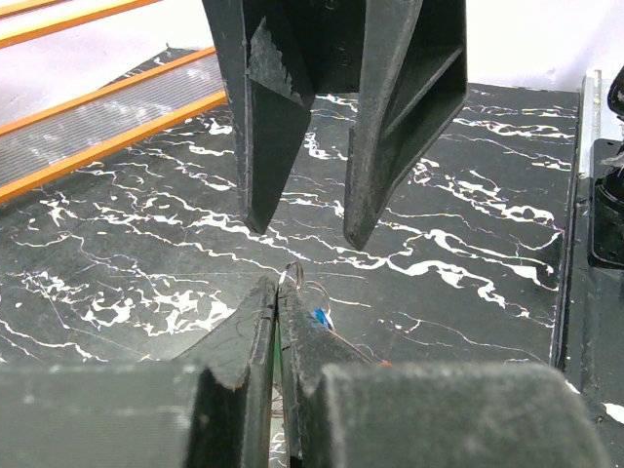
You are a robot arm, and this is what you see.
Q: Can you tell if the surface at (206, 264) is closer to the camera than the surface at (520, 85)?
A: Yes.
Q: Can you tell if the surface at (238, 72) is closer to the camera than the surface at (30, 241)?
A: Yes.
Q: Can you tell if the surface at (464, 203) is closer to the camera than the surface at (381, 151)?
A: No.
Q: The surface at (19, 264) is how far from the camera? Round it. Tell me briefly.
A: I'd say 39 cm.
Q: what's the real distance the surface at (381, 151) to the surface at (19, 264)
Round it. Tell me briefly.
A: ~40 cm
